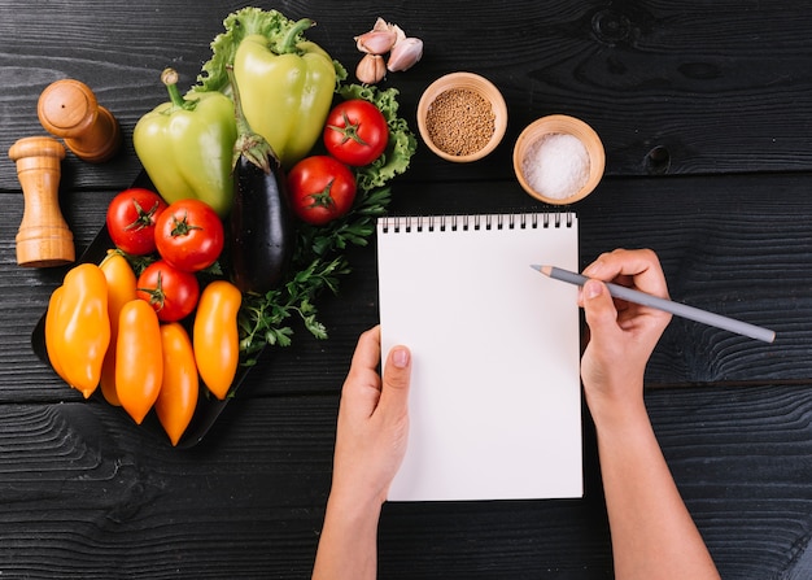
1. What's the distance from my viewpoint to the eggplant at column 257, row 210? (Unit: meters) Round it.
0.77 metres
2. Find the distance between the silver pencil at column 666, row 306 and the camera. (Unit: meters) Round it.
0.75 metres
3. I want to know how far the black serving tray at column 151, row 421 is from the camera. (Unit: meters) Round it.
0.82 metres
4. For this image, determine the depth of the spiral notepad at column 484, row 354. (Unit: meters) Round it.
0.82 metres
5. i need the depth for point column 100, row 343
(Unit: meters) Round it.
0.79 metres
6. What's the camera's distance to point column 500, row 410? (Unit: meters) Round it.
0.82 metres
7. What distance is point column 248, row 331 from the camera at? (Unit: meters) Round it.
0.82 metres
